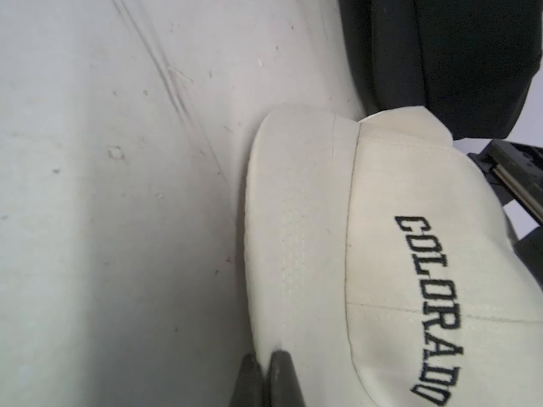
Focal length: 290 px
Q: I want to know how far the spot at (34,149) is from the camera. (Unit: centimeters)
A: 6.8 cm
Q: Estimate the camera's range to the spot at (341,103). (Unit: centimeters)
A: 20.5 cm
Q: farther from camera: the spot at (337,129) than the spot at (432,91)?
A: no
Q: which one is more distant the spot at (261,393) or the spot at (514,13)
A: the spot at (514,13)
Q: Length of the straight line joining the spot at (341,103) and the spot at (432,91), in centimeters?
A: 10.3 cm
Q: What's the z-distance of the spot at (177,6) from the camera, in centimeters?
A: 10.4 cm
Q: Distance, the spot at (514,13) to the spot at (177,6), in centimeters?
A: 24.8 cm
